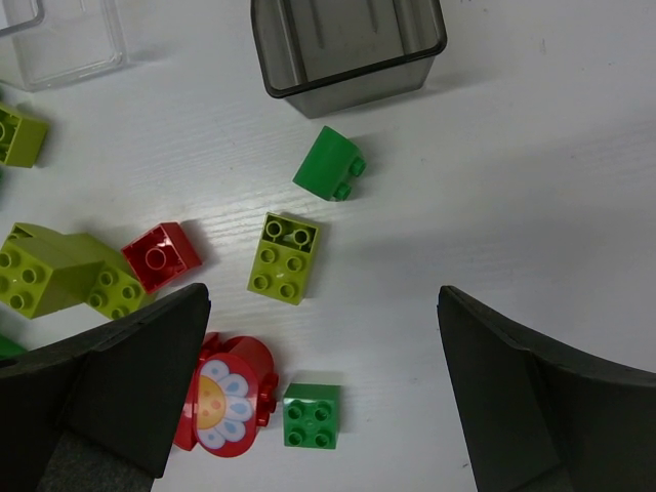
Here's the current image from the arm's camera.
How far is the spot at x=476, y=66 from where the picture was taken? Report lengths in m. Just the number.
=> 0.225
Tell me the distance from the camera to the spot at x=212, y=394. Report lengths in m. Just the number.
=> 0.229
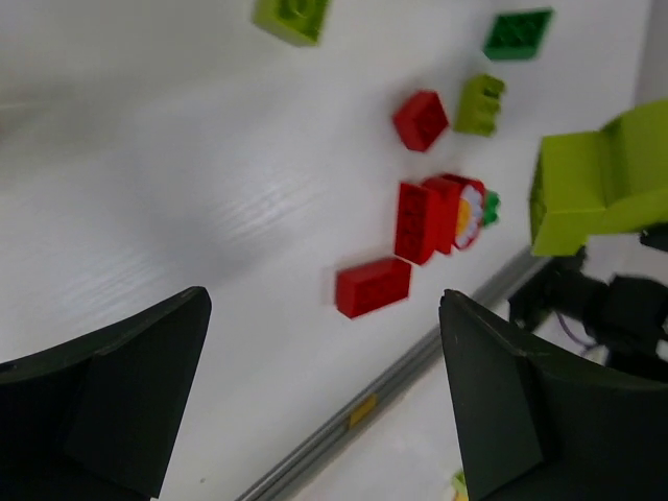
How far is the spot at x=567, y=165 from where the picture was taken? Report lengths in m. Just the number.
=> 0.144
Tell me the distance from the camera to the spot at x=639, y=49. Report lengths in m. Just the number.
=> 0.526
